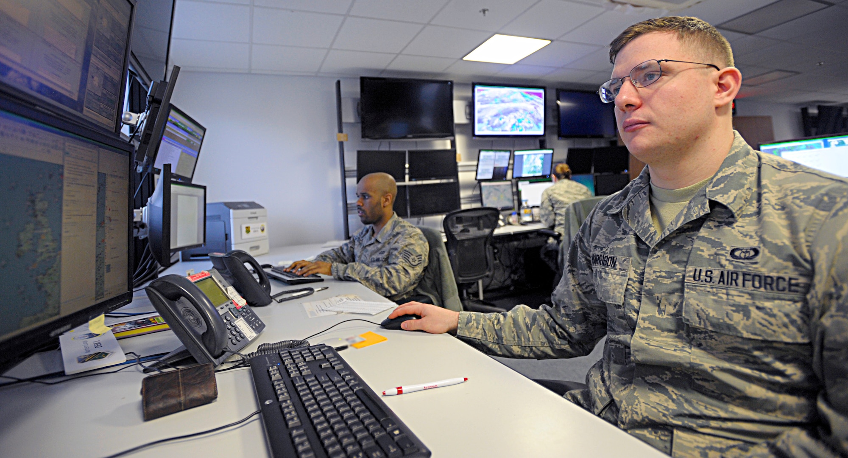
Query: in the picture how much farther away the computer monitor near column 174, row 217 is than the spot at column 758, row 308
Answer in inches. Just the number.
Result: 35.9
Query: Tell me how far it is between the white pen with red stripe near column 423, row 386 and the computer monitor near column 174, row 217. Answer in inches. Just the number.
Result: 47.6
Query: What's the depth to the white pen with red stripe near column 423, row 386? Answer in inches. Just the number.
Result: 28.3
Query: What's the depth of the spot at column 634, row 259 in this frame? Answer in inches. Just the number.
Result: 31.7
